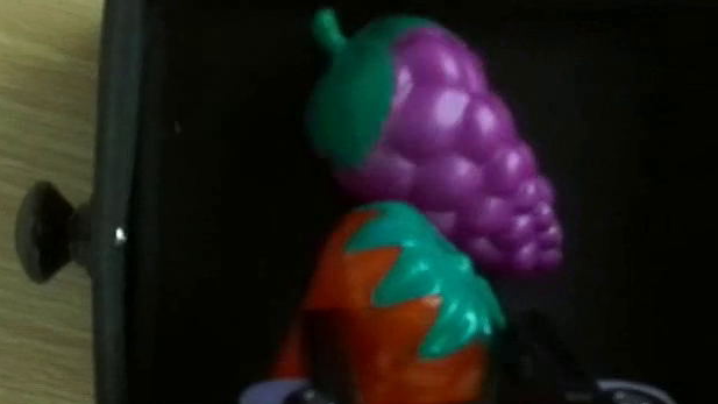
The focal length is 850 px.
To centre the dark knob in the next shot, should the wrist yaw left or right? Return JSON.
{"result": "left"}
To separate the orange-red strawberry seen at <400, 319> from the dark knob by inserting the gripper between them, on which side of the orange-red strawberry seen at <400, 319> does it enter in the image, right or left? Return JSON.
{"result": "left"}
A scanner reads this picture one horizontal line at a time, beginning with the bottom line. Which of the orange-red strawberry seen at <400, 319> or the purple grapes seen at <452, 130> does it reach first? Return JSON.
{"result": "the orange-red strawberry"}
